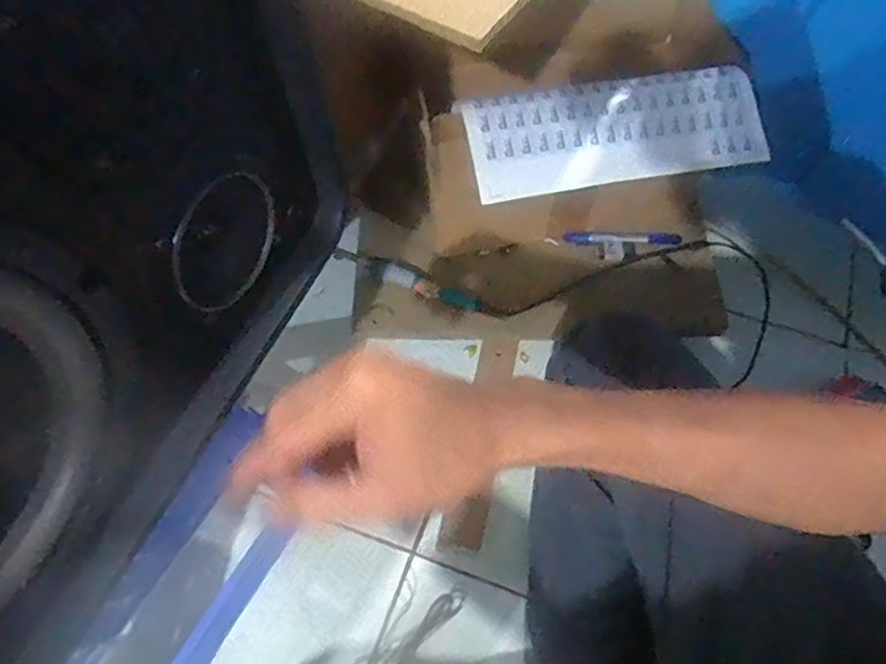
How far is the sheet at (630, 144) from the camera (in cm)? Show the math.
Edge pixels: (470, 154), (757, 109)
Physical size ≈ 25.5 cm
Apparent size = √((757 - 470)² + (154 - 109)²) = 291 px
Focal length ≈ 620 px
Depth = focal length · physical size / apparent size = 620 · 25.5 / 291 = 54.3 cm
